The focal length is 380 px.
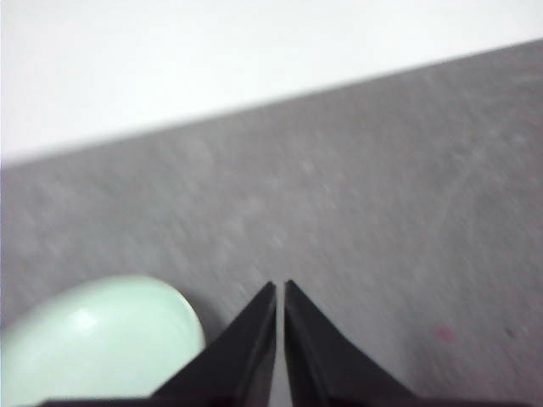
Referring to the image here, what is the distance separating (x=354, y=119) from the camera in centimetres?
56.3

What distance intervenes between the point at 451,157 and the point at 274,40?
1.238 ft

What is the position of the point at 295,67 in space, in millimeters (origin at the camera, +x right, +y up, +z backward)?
(30, 236, -668)

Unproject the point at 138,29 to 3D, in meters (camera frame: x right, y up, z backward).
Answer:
(-0.231, 0.286, -0.636)

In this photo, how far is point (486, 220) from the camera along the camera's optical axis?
0.318 m

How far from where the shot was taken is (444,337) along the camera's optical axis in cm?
24.3

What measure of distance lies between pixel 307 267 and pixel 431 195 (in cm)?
14.0

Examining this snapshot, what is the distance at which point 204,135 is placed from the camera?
0.678m

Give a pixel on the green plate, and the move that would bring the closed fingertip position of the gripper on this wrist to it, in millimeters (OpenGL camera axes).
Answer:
(97, 343), offset (-151, -88, -196)

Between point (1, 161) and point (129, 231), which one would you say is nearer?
point (129, 231)

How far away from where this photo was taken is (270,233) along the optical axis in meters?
0.383

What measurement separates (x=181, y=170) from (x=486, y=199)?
40.8 cm

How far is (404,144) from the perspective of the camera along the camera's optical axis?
461 millimetres

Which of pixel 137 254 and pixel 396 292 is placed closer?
pixel 396 292

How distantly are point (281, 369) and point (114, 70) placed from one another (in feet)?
2.015

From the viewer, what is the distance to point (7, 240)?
0.528m

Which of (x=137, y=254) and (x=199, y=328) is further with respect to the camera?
(x=137, y=254)

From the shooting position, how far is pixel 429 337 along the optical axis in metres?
0.246
